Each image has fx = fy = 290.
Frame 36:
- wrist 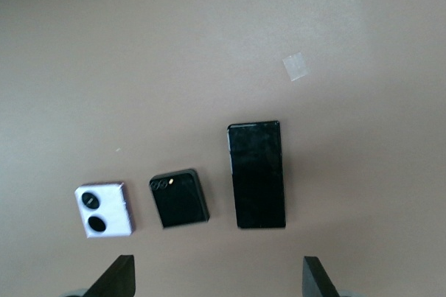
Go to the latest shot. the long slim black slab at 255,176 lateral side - Right.
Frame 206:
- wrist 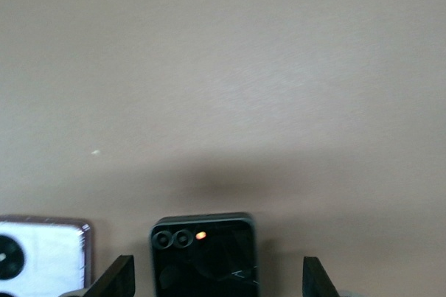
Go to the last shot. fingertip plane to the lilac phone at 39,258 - 26 millimeters.
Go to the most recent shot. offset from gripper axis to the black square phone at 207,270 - 10 millimeters to the left, 17 millimeters down.
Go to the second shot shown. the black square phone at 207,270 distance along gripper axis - 24 millimeters.
